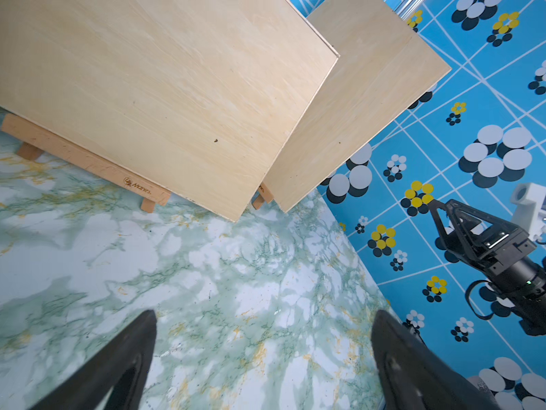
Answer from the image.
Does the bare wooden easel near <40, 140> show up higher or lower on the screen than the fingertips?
higher
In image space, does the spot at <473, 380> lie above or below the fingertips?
below
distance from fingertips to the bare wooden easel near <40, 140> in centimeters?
35.0 cm
